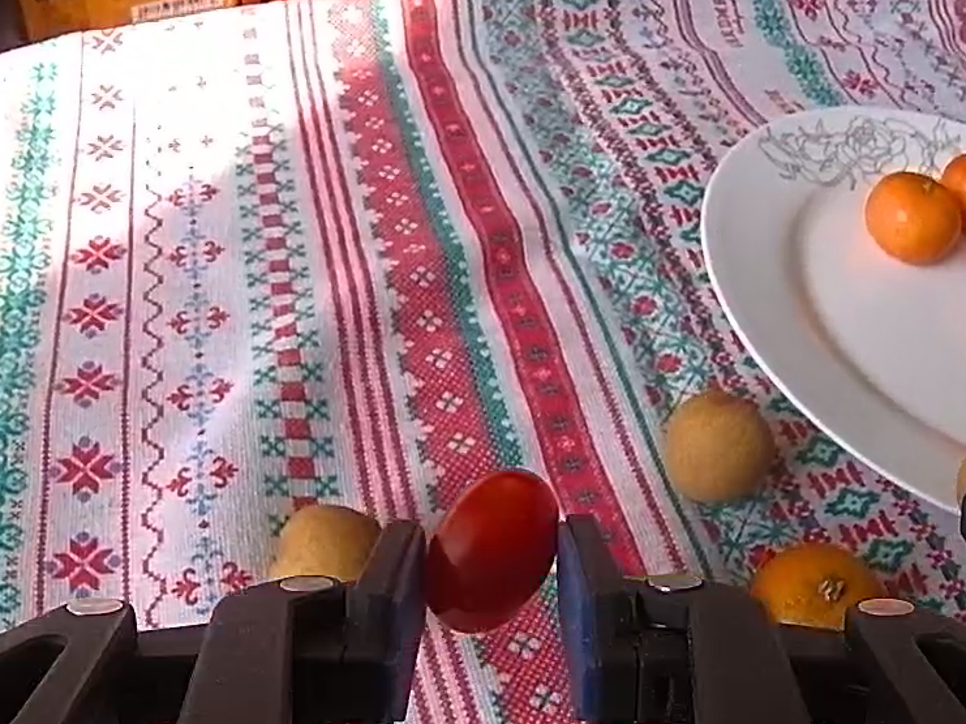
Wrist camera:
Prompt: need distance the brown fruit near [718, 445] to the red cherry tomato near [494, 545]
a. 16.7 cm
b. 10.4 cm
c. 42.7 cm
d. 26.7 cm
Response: b.

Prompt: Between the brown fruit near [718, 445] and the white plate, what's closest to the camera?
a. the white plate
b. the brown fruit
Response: b.

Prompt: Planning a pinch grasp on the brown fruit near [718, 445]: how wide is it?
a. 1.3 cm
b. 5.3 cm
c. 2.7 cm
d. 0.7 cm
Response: c.

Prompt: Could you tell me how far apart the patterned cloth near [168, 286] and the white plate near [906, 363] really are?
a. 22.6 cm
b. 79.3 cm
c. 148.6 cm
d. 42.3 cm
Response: a.

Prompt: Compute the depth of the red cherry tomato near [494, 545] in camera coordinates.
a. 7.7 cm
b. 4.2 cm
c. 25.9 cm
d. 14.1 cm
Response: d.

